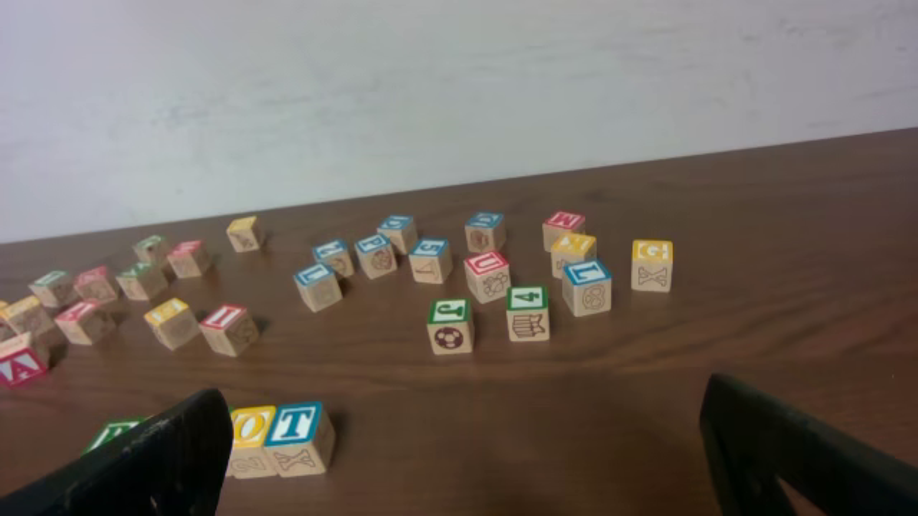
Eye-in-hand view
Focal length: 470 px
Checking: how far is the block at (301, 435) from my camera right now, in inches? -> 10.6in
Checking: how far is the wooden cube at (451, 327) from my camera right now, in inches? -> 13.3in
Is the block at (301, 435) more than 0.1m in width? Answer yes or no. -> no
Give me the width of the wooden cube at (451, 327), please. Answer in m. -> 0.032m
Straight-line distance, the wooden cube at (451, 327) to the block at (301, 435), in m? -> 0.122m
